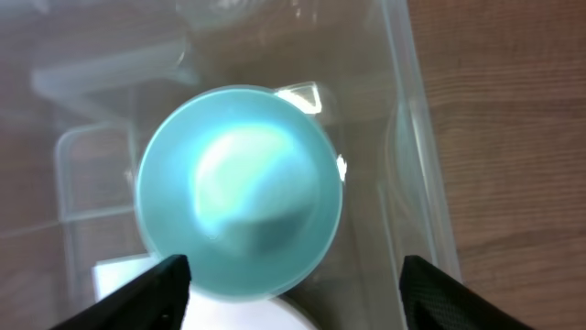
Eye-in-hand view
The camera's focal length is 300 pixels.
**Question:** Lateral offset direction of the container at [106, 60] relative to the TCP: left or right?
[A] left [B] right
**Answer:** [A] left

**Question:** Compute the distance along the gripper's forward axis from the finger tips to the container at [106, 60].
[A] 5in [B] 8in
**Answer:** [B] 8in

**Question:** Say how far the tool tip is from the separate blue cup.
[A] 9in [B] 16in [C] 5in [D] 3in
**Answer:** [C] 5in

**Question:** How far above or below the gripper's pointing line is the container at [106, 60] in the wrist camera image?
[A] down: 2in [B] up: 2in
**Answer:** [B] up: 2in

